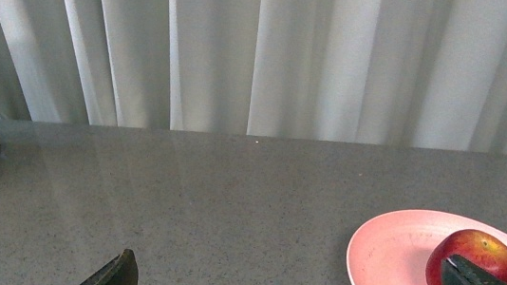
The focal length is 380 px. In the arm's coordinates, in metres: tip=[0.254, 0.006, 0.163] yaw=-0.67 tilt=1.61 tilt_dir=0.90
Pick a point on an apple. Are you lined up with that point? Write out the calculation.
Apple: at (476, 253)
Going straight down, the gripper lands: below the image
Error right in the image ≈ 0.210 m
Error up in the image ≈ 0.207 m
Image right, in the arm's axes = (cos(yaw), sin(yaw)) = (cos(-0.67), sin(-0.67)) = (0.784, -0.621)
Image up, in the arm's axes = (-sin(yaw), cos(yaw)) = (0.621, 0.784)
Move = error right × image right + error up × image up = 0.210 × (0.784, -0.621) + 0.207 × (0.621, 0.784) = (0.293, 0.032) m
Goal = tip + move = (0.254, 0.006) + (0.293, 0.032) = (0.547, 0.038) m
Distance to move = √(0.293² + 0.032²) = 0.295 m
Lined up (within 0.02 m)? 0.295 ≥ 0.02, so no
